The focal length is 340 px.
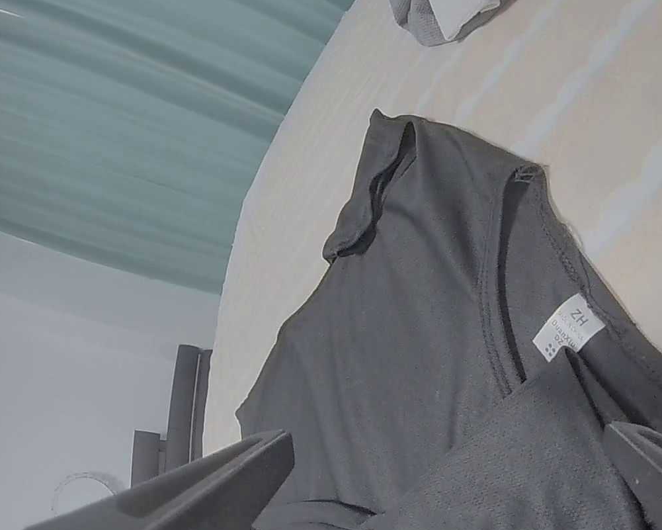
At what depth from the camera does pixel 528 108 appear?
0.571 ft

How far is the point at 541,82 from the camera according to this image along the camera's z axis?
6.61 inches

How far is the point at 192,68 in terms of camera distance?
1445 millimetres

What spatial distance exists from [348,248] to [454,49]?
216 mm

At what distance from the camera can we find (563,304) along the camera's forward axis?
12.1 centimetres

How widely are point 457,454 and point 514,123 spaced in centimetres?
19.5

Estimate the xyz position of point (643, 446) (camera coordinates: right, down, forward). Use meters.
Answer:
(0.069, 0.044, 0.051)

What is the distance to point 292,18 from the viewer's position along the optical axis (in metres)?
1.281

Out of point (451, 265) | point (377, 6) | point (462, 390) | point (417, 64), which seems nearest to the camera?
point (462, 390)

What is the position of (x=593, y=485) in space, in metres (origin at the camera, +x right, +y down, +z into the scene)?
(0.089, 0.083, 0.086)

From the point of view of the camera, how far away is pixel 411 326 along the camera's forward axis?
0.705 ft

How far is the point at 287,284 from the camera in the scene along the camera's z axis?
21.80 inches

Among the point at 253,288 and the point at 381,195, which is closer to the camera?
the point at 381,195

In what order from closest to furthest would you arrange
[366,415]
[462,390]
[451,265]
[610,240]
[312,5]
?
[610,240]
[462,390]
[451,265]
[366,415]
[312,5]

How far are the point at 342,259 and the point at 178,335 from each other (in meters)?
2.531

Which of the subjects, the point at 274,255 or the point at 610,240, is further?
the point at 274,255

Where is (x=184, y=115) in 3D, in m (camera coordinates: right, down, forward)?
(-0.752, -0.711, 1.630)

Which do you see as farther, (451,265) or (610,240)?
(451,265)

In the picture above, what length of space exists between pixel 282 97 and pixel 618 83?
5.420 ft

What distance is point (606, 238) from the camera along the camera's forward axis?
0.113 metres

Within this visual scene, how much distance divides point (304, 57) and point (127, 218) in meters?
1.505

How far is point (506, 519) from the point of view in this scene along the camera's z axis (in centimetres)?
11.3

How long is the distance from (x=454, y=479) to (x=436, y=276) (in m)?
0.114
